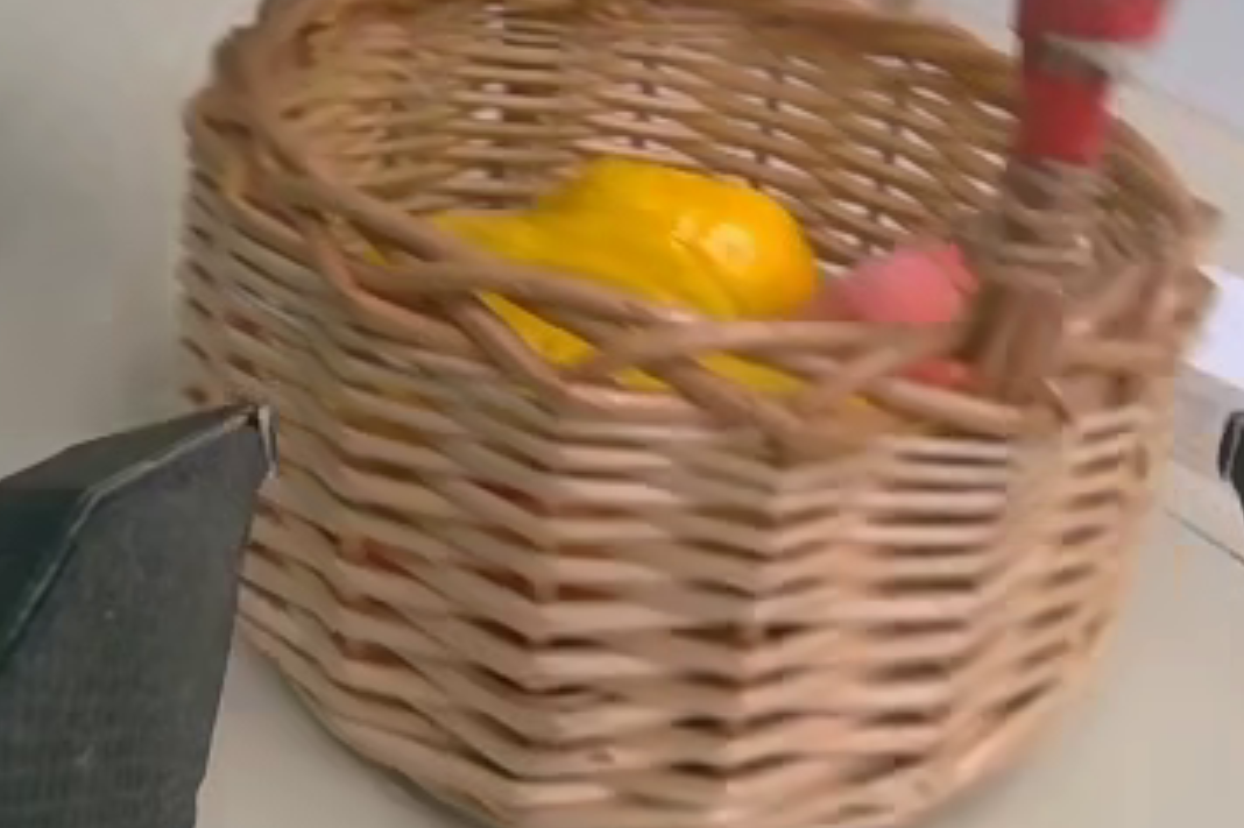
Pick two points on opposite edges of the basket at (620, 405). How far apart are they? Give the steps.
Real size ≈ 16.6 cm
Edge pixels: (195, 386), (1169, 431)
Size in the image = √((1169 - 195)² + (431 - 386)²) = 975 px
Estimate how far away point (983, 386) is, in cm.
19.4
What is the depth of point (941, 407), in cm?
19.1
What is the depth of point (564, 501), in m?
0.195
